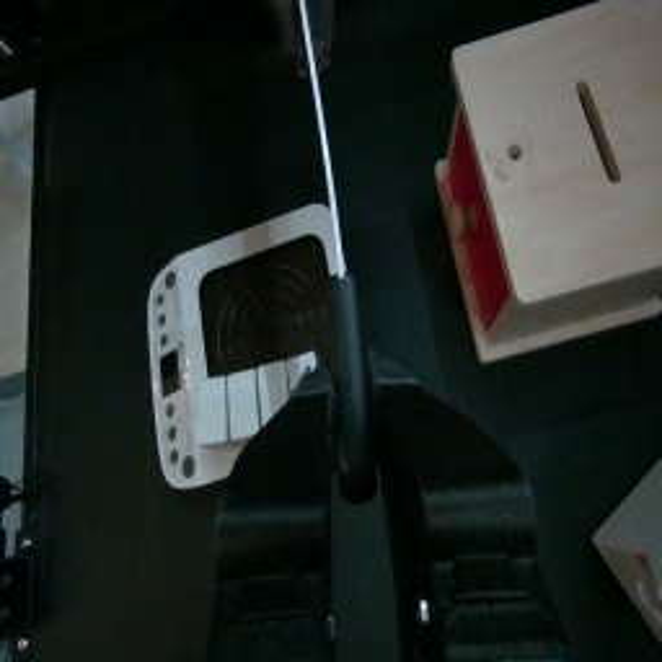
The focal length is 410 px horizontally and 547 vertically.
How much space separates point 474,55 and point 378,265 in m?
0.152

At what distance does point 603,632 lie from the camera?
0.964 ft

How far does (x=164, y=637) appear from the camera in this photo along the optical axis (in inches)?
12.68

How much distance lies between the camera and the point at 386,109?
1.412 ft

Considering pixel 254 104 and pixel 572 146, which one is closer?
pixel 572 146

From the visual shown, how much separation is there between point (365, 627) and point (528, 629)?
0.283 meters

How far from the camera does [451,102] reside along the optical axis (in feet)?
1.394

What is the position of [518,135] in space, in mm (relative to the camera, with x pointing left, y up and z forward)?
(-123, 96, 268)

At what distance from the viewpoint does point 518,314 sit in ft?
0.860

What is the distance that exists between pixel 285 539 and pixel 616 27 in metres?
0.346

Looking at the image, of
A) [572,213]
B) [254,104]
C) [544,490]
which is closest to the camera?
[572,213]

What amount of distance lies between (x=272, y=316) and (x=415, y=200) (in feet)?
0.540

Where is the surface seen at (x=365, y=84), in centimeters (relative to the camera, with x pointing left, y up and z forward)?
(-3.6, 20.0, 44.2)

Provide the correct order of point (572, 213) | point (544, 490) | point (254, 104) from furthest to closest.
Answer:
point (254, 104) → point (544, 490) → point (572, 213)

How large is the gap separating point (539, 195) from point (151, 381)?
339mm

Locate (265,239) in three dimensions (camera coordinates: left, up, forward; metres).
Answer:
(0.063, 0.062, 0.376)

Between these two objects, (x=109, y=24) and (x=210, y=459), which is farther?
(x=109, y=24)

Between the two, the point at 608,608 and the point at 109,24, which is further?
the point at 109,24

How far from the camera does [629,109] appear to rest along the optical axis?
0.263 meters

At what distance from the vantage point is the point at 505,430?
0.337 meters

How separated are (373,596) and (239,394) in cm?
15.8

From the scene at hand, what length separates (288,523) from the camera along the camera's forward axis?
7.1 centimetres

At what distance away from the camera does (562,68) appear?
277 millimetres
